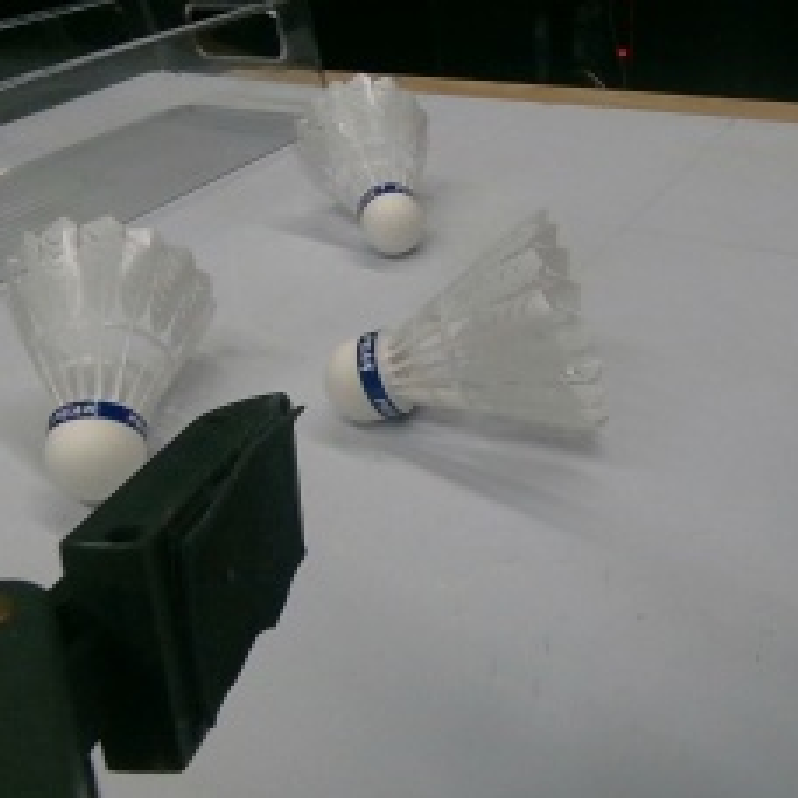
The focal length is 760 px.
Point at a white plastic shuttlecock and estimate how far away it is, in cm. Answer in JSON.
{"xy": [110, 288], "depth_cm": 22.4}
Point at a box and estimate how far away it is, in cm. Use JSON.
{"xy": [85, 106], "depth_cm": 33.4}
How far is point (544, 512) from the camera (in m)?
0.197
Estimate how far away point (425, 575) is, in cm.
18.4
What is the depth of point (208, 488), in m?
0.075
